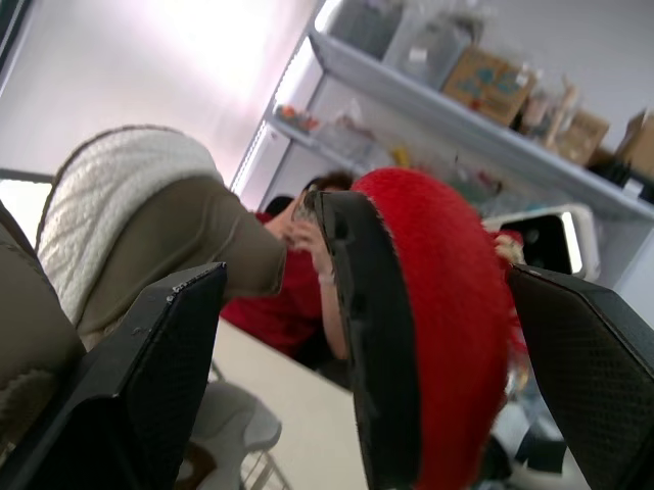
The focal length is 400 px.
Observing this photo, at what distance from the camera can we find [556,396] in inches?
3.17

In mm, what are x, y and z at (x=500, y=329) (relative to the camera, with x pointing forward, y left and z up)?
(80, -35, -17)

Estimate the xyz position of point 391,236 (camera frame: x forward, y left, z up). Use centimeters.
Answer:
(8.3, -1.3, 0.2)

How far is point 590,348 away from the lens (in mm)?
70

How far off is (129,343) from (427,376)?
0.05 m

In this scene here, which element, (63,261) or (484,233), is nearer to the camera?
(484,233)

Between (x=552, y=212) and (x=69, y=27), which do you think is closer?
(x=552, y=212)

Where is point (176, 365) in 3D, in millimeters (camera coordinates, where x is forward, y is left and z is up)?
(71, 27, -21)

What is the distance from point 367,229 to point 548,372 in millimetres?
49

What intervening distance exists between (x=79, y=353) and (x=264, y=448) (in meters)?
0.20

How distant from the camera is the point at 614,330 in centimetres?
6.5

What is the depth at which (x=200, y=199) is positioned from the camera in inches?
7.70

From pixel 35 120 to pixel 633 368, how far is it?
45.65 inches

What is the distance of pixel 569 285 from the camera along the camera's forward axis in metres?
0.08

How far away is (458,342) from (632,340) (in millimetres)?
27

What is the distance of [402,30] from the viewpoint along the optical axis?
1.40 meters

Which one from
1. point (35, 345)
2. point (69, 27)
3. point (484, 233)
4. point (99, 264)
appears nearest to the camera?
point (35, 345)

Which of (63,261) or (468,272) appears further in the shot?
(63,261)

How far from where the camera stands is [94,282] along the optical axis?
0.18m

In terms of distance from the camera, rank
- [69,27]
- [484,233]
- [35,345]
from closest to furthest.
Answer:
[35,345]
[484,233]
[69,27]

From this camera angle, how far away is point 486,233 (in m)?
0.09

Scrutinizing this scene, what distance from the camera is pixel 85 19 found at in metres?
0.92

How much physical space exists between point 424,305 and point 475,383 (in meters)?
0.02
